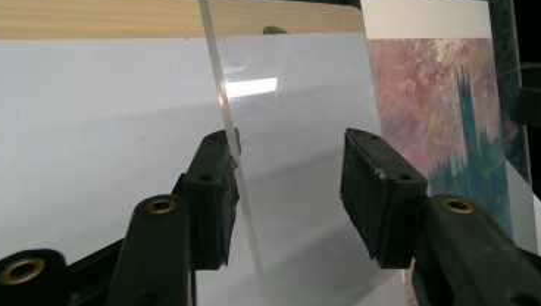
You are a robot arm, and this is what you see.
1. Need the closer of the wooden strip seen at (x=74, y=8) and pixel (x=81, y=87) to the camera. Use a full sentence.
In this photo, of the wooden strip seen at (x=74, y=8) and pixel (x=81, y=87), the one closer to the camera is pixel (x=81, y=87).
2. Please determine how far apart pixel (x=16, y=246) and the wooden strip seen at (x=74, y=8) are. No need to be exact. Use a full sentence.
Between pixel (x=16, y=246) and the wooden strip seen at (x=74, y=8), the distance is 24 cm.
3. Is pixel (x=481, y=61) further away from the camera than pixel (x=80, y=119)?
No
